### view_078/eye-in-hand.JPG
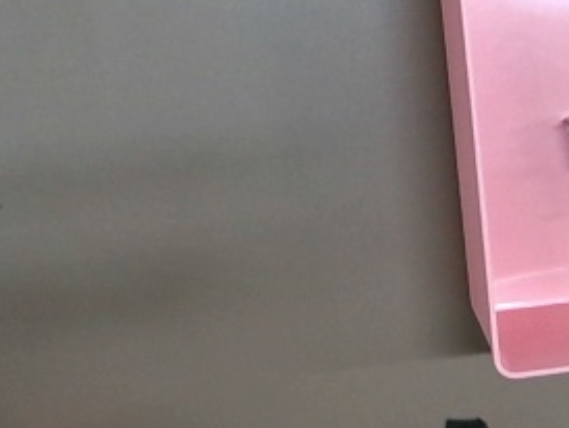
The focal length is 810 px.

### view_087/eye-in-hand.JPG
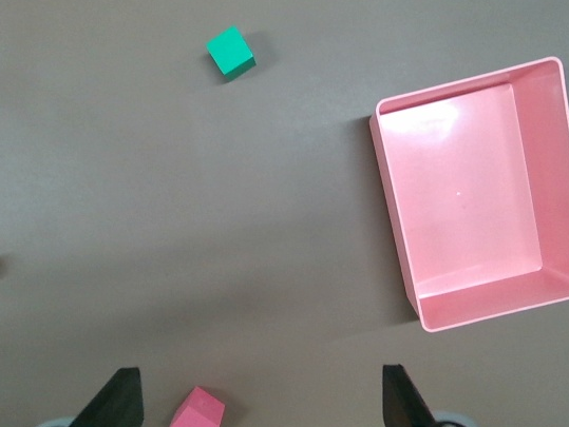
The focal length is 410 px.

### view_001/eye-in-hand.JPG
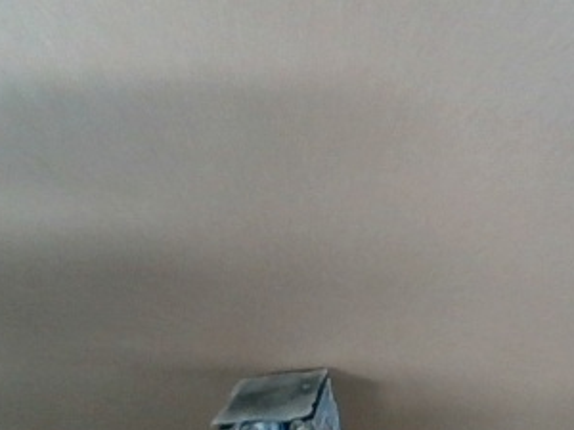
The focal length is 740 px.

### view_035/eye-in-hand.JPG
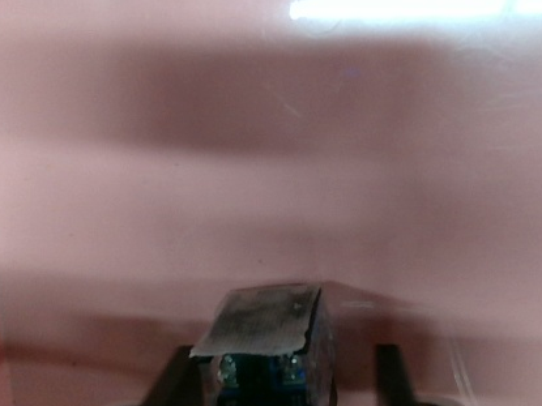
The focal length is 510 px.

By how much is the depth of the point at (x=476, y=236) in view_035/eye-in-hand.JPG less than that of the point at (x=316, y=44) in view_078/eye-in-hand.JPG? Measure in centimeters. 47.5 cm
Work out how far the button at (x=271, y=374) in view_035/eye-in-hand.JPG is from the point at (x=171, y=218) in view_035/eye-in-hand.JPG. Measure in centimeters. 5.7 cm
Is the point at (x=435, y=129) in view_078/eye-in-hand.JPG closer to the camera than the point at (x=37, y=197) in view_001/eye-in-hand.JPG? No
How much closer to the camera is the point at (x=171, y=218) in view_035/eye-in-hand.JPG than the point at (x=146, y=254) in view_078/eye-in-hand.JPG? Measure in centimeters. 49.6 cm
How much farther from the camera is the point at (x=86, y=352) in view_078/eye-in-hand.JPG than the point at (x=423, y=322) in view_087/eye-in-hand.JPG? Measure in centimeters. 11.7 cm
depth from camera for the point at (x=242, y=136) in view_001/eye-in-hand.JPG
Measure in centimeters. 23.7 cm
